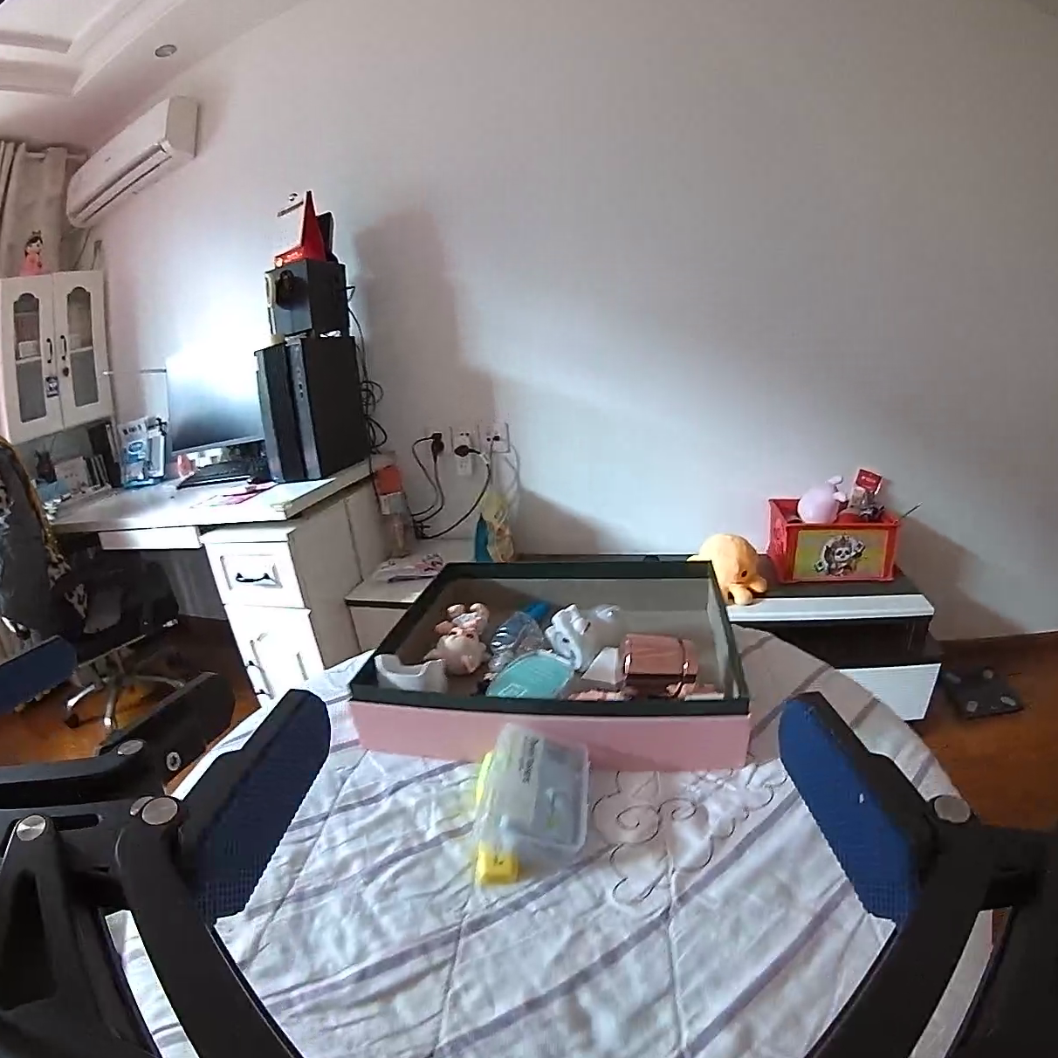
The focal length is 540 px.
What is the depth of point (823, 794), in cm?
8.5
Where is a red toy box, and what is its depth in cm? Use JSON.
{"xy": [854, 547], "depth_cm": 119.3}
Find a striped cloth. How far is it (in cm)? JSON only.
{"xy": [703, 937], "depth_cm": 20.8}
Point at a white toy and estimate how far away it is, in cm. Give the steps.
Location: (577, 634)
Edges: (569, 606), (601, 649)
Size in the image = sqrt((601 - 569)**2 + (649 - 606)**2) = 54 px
Physical size ~ 4.4 cm
Distance from the camera = focal length * physical size / size in the image = 540 * 4.4 / 54 = 44.0 cm
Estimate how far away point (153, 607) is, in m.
1.443
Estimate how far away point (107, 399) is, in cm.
170.8
